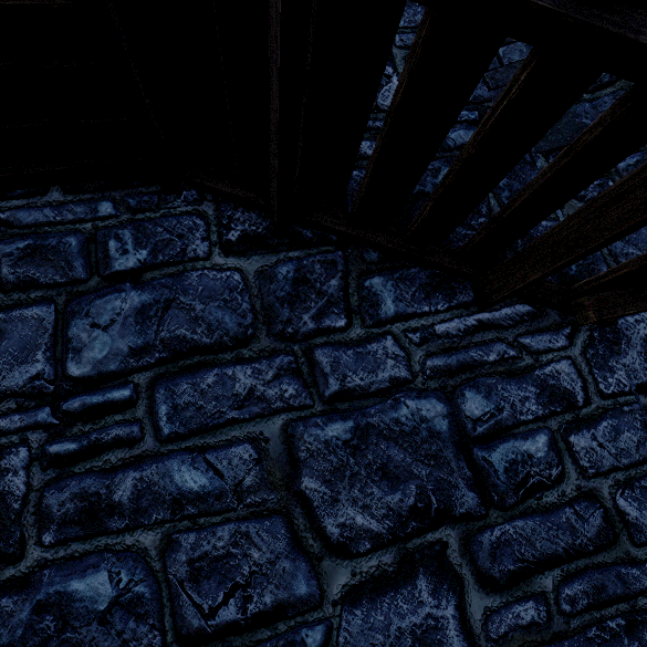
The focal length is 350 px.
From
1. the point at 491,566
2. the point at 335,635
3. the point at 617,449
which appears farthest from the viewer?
the point at 617,449

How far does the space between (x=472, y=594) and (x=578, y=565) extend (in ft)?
2.32

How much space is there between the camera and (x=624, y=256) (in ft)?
9.26

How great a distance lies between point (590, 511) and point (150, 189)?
3543 mm

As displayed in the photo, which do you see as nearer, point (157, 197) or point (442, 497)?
point (442, 497)

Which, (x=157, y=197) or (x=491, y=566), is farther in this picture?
(x=157, y=197)

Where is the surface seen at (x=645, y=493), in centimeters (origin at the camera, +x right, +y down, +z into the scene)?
(209, 111, 231)

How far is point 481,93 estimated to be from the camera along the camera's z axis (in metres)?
3.08

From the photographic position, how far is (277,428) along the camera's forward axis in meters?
2.10

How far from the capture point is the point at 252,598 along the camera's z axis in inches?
72.6

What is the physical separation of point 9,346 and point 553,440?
3.40 meters

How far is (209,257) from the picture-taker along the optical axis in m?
2.34

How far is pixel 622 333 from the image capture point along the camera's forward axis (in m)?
2.63

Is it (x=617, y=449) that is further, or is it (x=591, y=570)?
(x=617, y=449)

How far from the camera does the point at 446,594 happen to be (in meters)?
1.98

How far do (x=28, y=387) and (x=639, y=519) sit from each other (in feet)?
12.5

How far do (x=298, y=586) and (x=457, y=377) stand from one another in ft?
5.11

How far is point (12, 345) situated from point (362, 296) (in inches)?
83.9

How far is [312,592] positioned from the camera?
1.89 metres

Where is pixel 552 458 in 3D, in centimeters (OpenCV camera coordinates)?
(147, 87, 229)

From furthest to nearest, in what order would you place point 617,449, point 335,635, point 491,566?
point 617,449 → point 491,566 → point 335,635

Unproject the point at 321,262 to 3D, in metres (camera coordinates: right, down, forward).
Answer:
(-0.02, -0.41, 2.44)

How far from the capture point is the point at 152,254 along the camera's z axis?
229 centimetres
